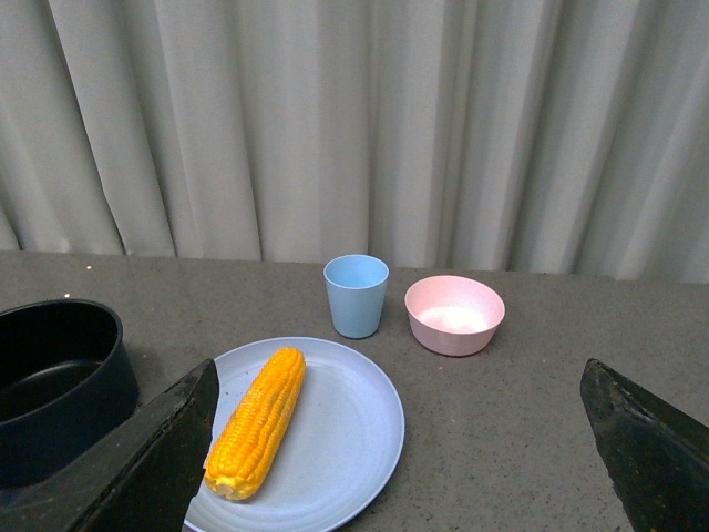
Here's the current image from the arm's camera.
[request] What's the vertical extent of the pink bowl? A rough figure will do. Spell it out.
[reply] four centimetres
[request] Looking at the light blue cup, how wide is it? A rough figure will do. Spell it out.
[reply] six centimetres
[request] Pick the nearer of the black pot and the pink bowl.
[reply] the black pot
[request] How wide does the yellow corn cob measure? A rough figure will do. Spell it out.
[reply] five centimetres
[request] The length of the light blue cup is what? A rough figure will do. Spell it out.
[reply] ten centimetres
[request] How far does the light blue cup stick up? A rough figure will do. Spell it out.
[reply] eight centimetres
